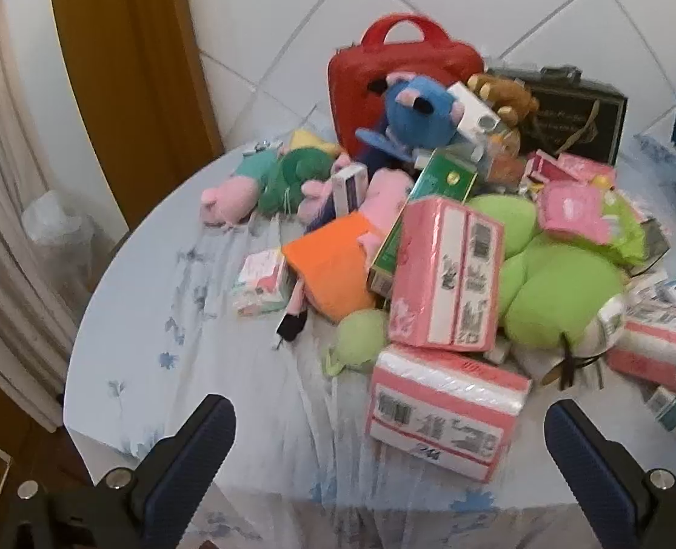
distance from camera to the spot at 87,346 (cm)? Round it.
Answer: 48
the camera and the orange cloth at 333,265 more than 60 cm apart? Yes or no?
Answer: No.
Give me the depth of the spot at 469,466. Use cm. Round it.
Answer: 24
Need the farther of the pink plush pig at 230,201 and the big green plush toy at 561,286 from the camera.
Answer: pink plush pig
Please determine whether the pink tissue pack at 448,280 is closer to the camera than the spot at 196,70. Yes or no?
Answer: Yes.
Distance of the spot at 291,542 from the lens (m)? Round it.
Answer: 0.32
